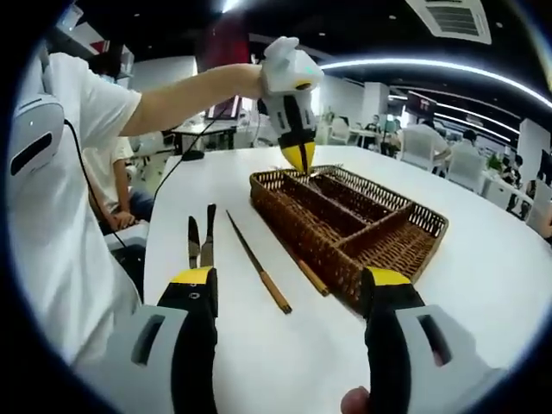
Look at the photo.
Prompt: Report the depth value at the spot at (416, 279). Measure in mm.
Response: 136 mm

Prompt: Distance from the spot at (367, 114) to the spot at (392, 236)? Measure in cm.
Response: 574.2 cm

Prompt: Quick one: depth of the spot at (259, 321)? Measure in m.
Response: 0.146 m

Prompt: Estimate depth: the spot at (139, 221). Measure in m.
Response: 0.683 m

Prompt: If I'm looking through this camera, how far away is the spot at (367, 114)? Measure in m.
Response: 4.889 m

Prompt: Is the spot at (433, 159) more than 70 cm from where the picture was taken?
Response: yes

